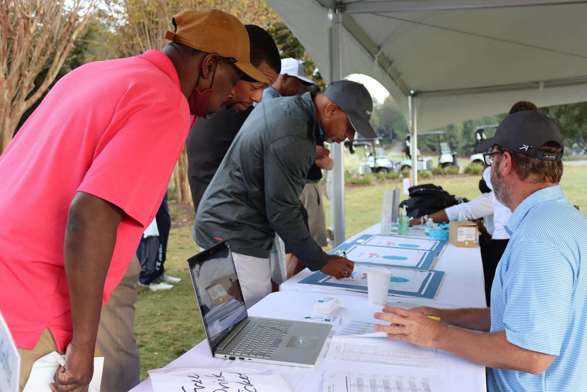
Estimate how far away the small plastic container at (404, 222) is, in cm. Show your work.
Edge pixels: (404, 206), (403, 234)
Actual span ~ 18.8 cm
Span in pixels = sqrt((404 - 403)**2 + (234 - 206)**2) = 28 px
Focal length ~ 470 px
Distance from the camera = focal length * actual span / span in pixels = 470 * 18.8 / 28 = 315.6 cm
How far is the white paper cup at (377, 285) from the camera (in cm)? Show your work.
Edge pixels: (378, 268), (378, 305)
Actual span ~ 12.2 cm
Span in pixels = 305 - 268 = 37 px
Distance from the camera = focal length * actual span / span in pixels = 470 * 12.2 / 37 = 155.0 cm
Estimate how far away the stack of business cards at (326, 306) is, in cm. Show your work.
Edge pixels: (314, 305), (339, 305)
Actual span ~ 8.1 cm
Span in pixels = 339 - 314 = 25 px
Distance from the camera = focal length * actual span / span in pixels = 470 * 8.1 / 25 = 152.3 cm
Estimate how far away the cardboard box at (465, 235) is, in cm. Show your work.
Edge pixels: (448, 234), (478, 234)
Actual span ~ 17.0 cm
Span in pixels = 478 - 448 = 30 px
Distance from the camera = focal length * actual span / span in pixels = 470 * 17.0 / 30 = 266.3 cm
